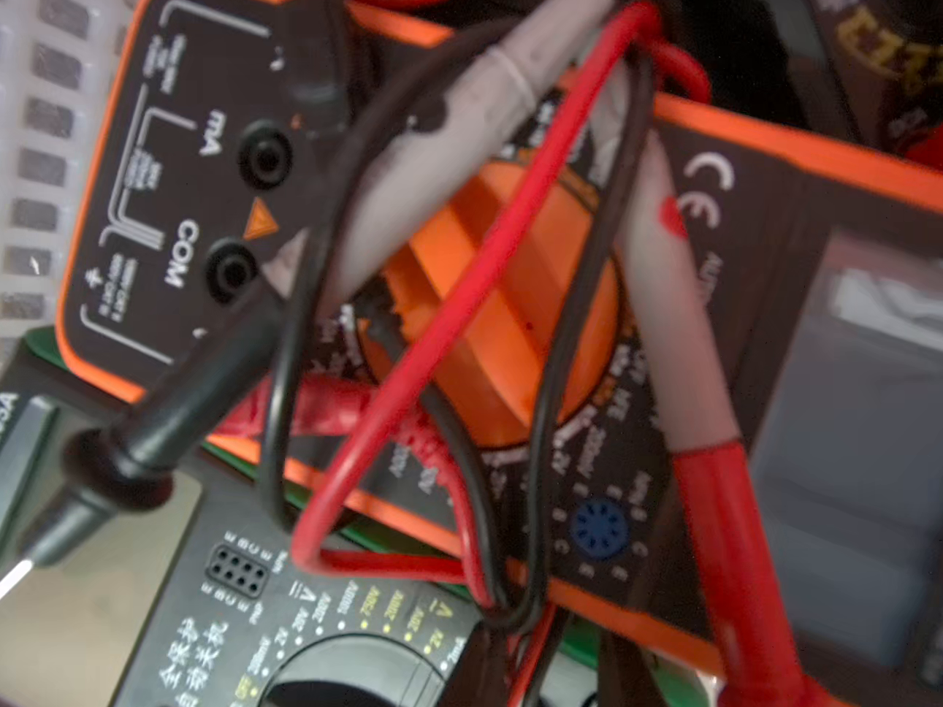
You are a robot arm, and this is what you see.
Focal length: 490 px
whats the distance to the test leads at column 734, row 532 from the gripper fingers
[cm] about 5.0 cm
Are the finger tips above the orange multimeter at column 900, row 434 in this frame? no
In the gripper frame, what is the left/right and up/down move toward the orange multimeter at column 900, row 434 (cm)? right 5.1 cm, then up 4.8 cm
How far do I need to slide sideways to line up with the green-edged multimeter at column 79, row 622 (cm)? left 10.3 cm
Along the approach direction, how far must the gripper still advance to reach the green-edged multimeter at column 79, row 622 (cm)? about 1.0 cm
